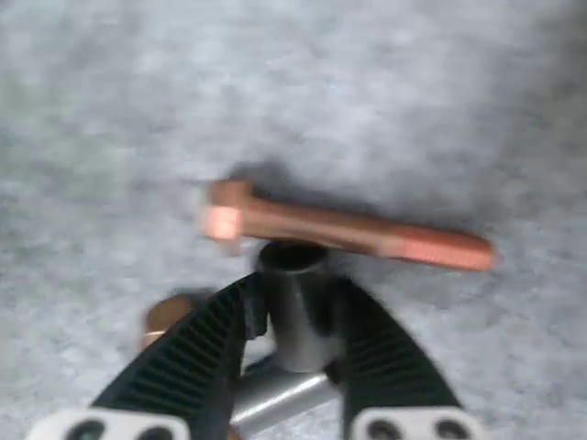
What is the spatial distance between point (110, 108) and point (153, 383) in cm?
6.2

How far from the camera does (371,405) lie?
3.19 inches

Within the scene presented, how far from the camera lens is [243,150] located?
0.101 meters

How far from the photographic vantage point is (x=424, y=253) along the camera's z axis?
0.104 metres

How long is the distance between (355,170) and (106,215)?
0.066 meters

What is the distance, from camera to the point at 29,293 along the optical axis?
4.84 inches

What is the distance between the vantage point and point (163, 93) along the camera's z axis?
9.5 cm

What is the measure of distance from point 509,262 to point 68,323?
5.20 inches

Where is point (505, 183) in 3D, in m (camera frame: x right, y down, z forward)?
(0.051, -0.009, 0.105)

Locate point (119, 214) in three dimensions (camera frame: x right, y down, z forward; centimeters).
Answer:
(-4.8, -0.2, 11.0)

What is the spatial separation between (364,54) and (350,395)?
0.236 feet

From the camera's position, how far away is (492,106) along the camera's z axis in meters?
0.096

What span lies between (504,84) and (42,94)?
0.345 feet

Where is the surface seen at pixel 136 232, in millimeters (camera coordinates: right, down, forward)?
(-45, 3, 113)

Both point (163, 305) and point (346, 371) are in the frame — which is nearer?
point (346, 371)

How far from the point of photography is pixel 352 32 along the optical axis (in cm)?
8.9

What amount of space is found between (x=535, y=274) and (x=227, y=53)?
0.101 m

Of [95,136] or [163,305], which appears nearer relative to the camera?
[95,136]

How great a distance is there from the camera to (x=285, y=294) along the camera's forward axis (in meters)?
0.100

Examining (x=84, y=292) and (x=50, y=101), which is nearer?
(x=50, y=101)

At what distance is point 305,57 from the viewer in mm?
91
